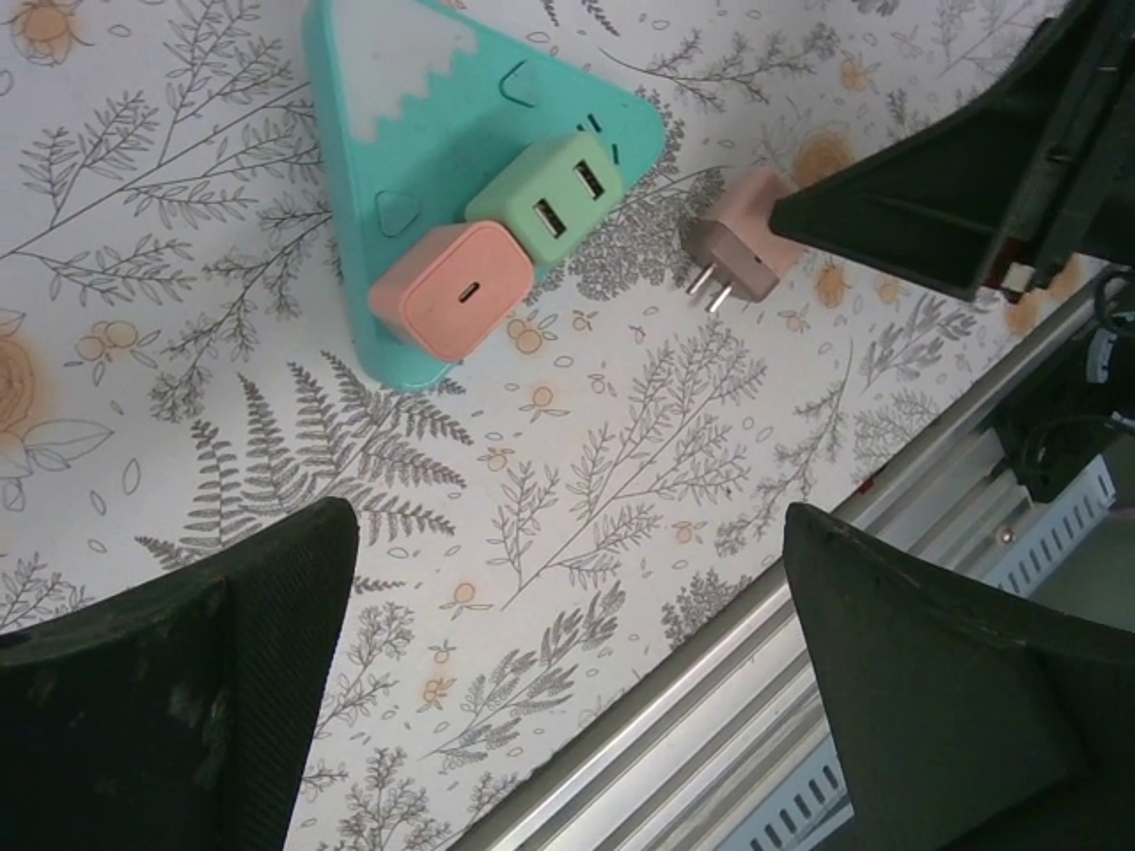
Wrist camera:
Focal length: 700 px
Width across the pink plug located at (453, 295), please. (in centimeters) Approximately 4.5 centimeters.
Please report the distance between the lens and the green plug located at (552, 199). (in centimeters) Approximately 21.0 centimeters.
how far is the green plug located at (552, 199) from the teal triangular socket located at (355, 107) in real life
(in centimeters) Approximately 7.1 centimeters.
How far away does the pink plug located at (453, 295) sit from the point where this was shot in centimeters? Approximately 20.5 centimeters.
